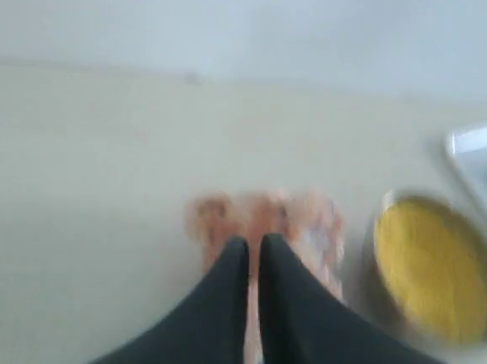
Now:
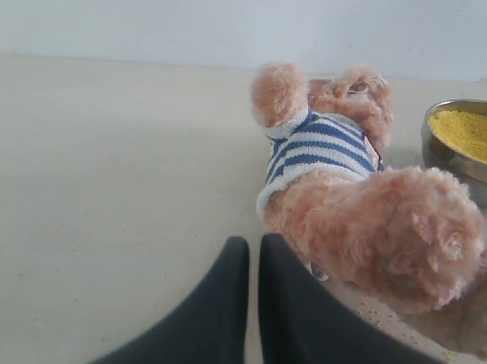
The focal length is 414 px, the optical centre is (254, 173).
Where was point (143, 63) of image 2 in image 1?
[9, 81]
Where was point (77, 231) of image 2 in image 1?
out of view
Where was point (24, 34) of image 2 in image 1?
out of view
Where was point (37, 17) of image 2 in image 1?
out of view
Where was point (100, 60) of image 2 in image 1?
out of view
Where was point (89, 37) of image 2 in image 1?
out of view
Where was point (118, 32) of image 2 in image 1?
out of view
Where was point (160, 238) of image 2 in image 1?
out of view
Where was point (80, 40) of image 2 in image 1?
out of view
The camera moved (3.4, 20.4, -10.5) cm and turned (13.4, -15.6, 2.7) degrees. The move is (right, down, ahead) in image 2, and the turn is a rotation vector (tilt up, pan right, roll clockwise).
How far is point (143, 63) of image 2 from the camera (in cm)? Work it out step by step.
Same point in image 1: (9, 81)
Lens distortion: small
Without the rotation = (9, 81) rotated by (-13.4, 15.6, -2.7) degrees = (145, 192)
Parallax in y = 192 - 63 = 129 px
Pixels from centre = 192 - 173 = 19 px
Depth = (focal length · move down - pixels from centre · move ahead) / parallax = (414 · 20.4 - 19 · (-10.5)) / 129 = (8445.6 - (-199.5)) / 129 = 8645.1 / 129 = 67.0 cm
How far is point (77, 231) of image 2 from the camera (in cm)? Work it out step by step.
Same point in image 1: out of view, so can't triangulate
Estimated depth ≈ 35.8 cm
